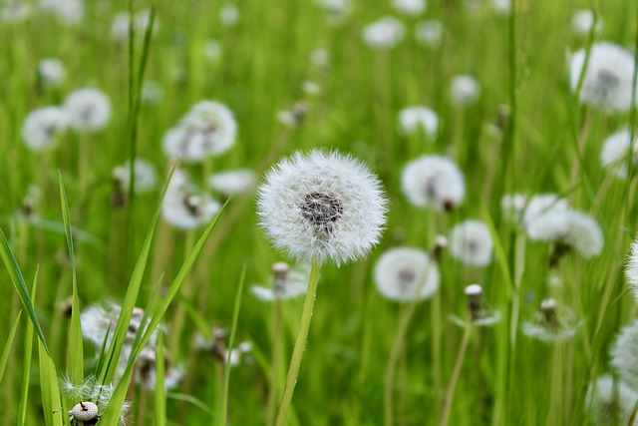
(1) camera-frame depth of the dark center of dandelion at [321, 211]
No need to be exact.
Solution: 40 centimeters
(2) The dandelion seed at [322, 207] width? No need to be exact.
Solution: 5 centimeters
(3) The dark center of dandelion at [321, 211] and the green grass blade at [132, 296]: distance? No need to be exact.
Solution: 7 centimeters
